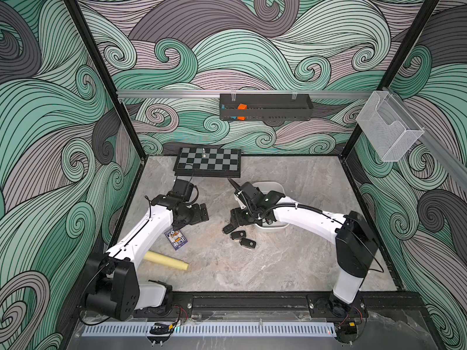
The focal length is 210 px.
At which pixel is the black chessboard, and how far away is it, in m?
(220, 162), 1.153 m
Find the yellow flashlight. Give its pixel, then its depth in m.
(155, 258), 0.841 m
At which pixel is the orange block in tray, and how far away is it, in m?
(241, 106), 0.889 m
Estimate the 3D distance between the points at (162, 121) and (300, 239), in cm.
88.6
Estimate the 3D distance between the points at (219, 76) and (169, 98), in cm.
26.6
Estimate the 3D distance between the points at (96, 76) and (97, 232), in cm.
64.4
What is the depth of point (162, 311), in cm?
67.6
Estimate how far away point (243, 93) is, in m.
0.956
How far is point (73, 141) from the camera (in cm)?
74.0
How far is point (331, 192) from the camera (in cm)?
107.6
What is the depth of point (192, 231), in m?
0.937
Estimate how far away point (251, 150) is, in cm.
125.8
